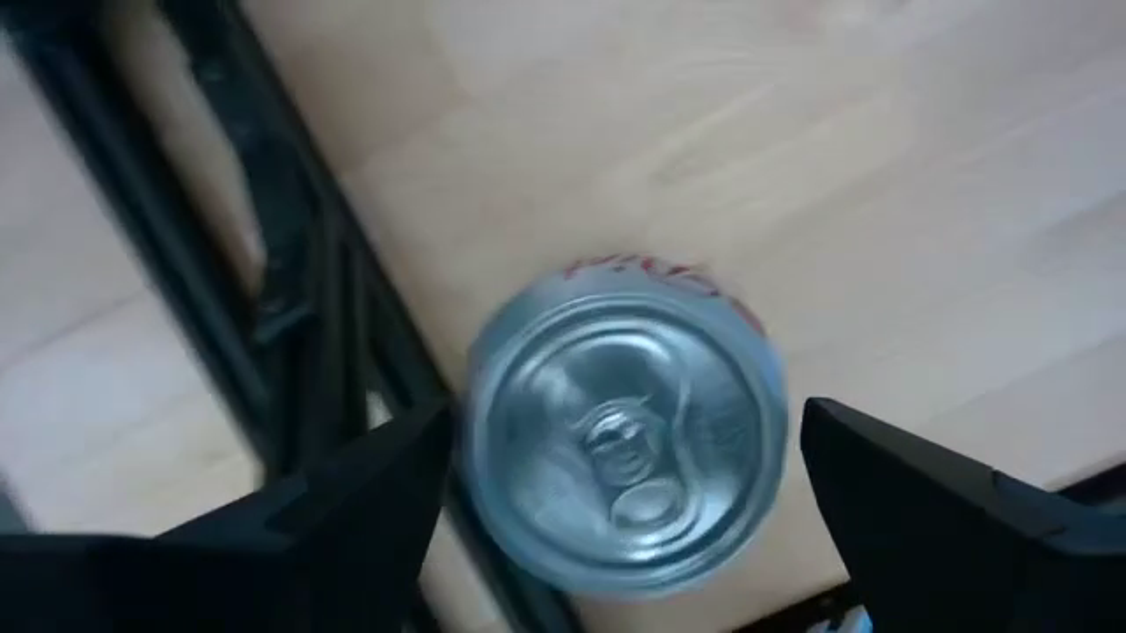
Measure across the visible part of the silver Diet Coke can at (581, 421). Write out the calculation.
Actual size ≈ 6.2 cm
Endpoints: (468, 412), (786, 439)
Apparent size = √((786 - 468)² + (439 - 412)²) = 319 px
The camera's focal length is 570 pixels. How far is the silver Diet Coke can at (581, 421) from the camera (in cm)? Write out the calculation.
Depth = focal length × actual size / apparent size = 570 × 6.2 / 319 = 11.1 cm
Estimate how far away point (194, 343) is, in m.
0.232
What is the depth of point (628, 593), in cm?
11.6
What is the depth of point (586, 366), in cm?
10.8
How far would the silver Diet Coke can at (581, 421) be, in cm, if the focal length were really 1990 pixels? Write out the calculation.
Depth = focal length × actual size / apparent size = 1990 × 6.2 / 319 = 38.7 cm
